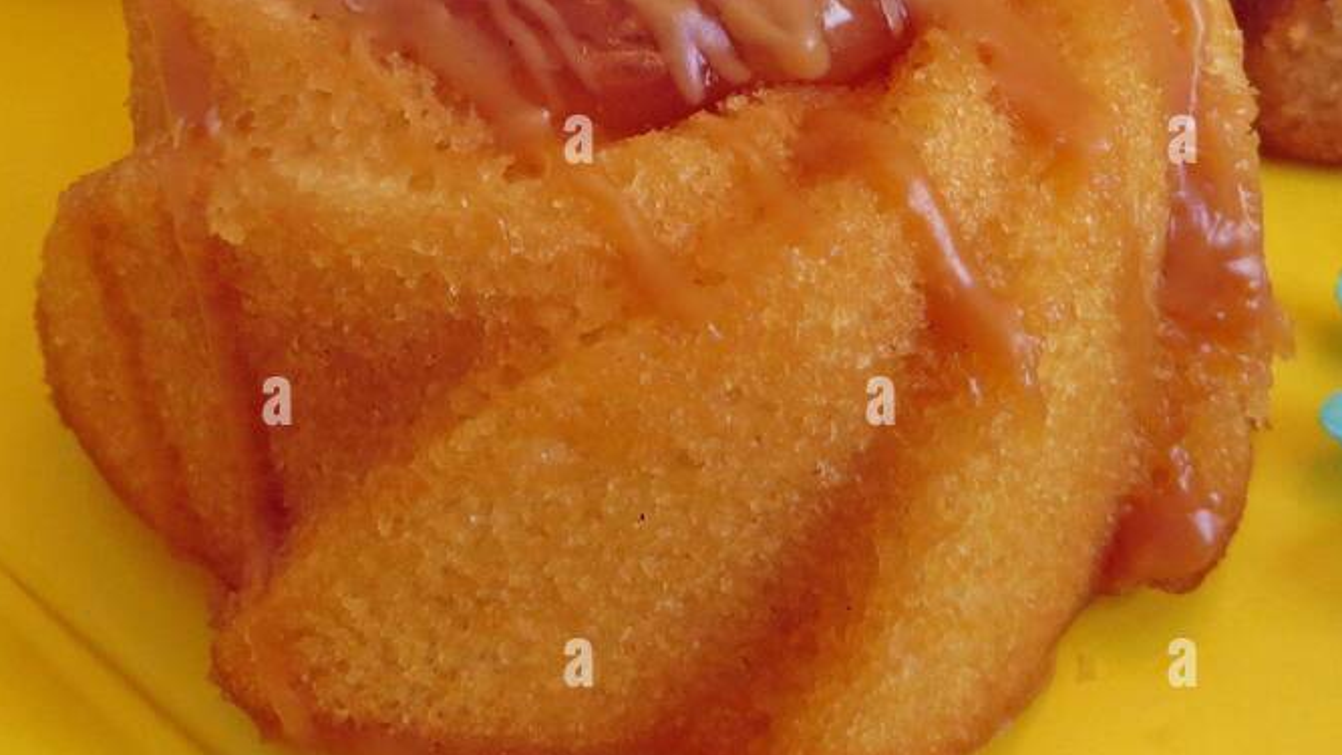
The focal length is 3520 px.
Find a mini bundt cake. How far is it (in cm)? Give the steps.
Position in the image: (666, 234)
Opposite edges: (39, 296), (1252, 172)
Size in pixels = sqrt((1252 - 39)^2 + (296 - 172)^2) = 1219 px
Actual size: about 7.6 cm
Distance = focal length * actual size / size in pixels = 3520 * 7.6 / 1219 = 21.9 cm
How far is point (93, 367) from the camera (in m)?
0.23
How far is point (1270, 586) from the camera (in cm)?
23.1
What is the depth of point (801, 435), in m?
0.22
